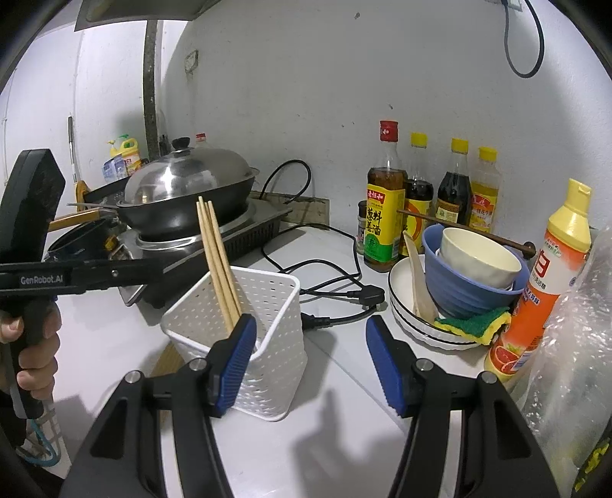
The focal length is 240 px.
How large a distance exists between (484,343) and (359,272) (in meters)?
0.262

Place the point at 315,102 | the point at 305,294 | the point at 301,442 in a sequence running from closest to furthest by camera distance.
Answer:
the point at 301,442
the point at 305,294
the point at 315,102

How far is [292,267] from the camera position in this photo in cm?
43.5

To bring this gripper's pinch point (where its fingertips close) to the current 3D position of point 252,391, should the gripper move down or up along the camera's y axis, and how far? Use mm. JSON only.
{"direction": "down", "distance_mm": 70}

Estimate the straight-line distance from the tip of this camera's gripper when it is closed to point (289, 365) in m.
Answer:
0.096

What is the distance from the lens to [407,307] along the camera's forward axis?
11.26 inches

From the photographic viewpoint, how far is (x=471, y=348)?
0.243m

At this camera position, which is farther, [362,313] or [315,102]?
[315,102]

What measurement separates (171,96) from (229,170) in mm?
845

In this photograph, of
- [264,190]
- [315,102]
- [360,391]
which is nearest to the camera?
[360,391]

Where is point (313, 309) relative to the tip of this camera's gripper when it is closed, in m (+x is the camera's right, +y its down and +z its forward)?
(0.005, 0.042, 0.216)

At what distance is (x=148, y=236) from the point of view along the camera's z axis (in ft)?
1.200

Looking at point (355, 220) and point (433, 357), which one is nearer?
point (433, 357)

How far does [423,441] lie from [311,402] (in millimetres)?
203

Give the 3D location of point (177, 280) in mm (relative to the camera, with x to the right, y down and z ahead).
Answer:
(-222, 40, 348)

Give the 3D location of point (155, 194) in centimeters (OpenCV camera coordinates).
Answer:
(-26.6, -10.8, 33.1)

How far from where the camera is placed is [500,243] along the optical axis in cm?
26.7

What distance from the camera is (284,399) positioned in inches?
7.58

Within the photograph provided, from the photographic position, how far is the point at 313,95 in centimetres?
45.8

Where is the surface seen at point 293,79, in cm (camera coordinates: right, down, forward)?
(-4.0, -43.8, 46.1)

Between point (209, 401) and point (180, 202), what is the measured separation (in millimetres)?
342

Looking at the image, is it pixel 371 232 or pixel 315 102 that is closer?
pixel 371 232

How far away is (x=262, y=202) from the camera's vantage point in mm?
544

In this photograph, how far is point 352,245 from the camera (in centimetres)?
51.8

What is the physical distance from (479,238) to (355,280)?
21.6 cm

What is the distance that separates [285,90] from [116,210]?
1.583ft

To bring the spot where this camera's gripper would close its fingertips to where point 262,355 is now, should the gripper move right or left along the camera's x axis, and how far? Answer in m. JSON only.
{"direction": "left", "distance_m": 0.032}
